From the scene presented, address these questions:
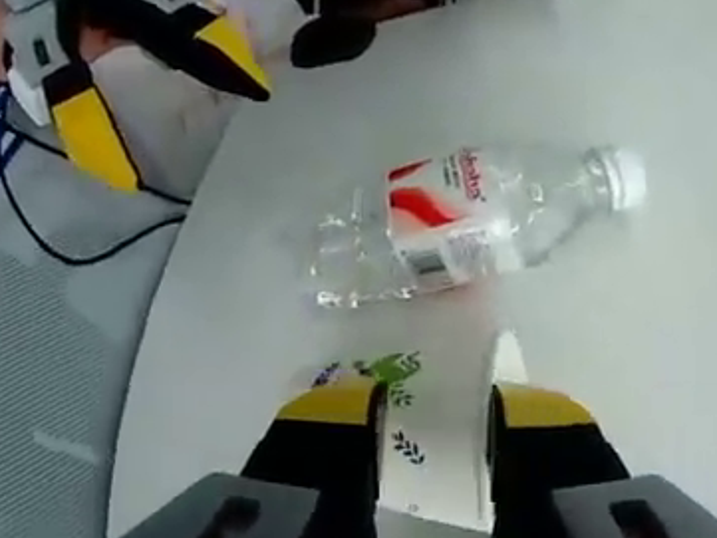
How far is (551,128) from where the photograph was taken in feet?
0.748

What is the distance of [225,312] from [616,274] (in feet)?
0.756

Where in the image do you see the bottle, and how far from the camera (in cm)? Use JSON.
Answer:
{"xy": [471, 221], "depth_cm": 16.0}

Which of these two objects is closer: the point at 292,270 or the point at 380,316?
the point at 380,316

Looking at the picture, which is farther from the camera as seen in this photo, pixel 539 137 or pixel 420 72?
pixel 420 72

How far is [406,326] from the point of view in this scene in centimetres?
20.8

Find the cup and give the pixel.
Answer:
(388, 384)

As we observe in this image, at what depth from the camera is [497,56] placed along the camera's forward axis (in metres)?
0.285

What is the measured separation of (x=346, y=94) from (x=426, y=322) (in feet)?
0.742

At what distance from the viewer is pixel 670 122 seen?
0.623ft

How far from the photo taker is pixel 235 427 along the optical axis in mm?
220

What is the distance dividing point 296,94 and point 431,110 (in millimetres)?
156

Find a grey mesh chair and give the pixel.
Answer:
(14,354)

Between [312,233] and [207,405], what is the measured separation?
129 millimetres

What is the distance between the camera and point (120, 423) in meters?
0.280

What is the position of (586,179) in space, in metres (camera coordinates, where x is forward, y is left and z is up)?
(0.156, -0.096, 0.036)

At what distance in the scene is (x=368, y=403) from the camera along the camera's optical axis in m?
0.099

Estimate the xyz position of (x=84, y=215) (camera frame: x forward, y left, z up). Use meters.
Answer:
(0.287, 0.225, 0.032)

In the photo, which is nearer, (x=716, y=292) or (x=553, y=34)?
(x=716, y=292)

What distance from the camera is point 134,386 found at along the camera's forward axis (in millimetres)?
272
